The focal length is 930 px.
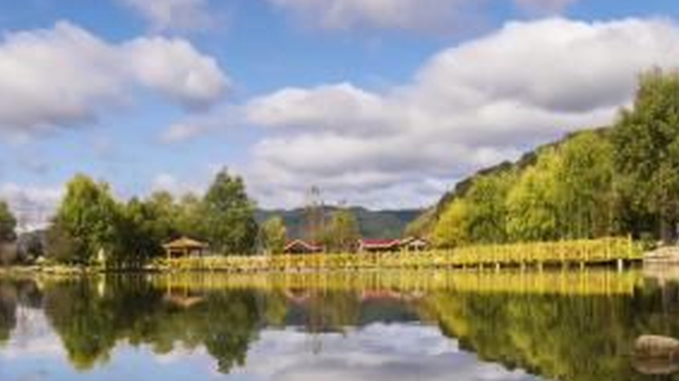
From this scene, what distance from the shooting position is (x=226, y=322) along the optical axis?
2451 centimetres

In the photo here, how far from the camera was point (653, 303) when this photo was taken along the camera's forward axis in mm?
27190

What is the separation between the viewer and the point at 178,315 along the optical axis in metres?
27.5

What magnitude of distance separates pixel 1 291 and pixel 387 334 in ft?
112

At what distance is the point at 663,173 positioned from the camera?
71.0 meters

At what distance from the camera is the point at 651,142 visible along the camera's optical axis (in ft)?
240

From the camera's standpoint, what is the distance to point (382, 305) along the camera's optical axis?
3288 cm

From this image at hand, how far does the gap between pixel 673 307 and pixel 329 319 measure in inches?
356

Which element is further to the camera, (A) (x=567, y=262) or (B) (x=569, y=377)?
(A) (x=567, y=262)

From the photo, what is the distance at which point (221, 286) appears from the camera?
54345 millimetres

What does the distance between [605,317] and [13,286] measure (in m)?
44.3

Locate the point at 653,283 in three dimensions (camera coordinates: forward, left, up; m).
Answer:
(39.97, -13.08, -3.97)

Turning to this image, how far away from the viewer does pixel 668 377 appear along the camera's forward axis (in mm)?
12590

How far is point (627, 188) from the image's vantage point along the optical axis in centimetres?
7428

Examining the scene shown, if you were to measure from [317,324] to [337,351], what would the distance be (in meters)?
6.83

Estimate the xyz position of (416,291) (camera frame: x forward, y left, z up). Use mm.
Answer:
(43797, -3532, -4769)

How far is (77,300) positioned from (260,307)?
400 inches

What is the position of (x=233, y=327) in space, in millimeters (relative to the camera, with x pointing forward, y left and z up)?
(22881, 2659, -3430)

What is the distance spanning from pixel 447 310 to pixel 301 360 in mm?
13163
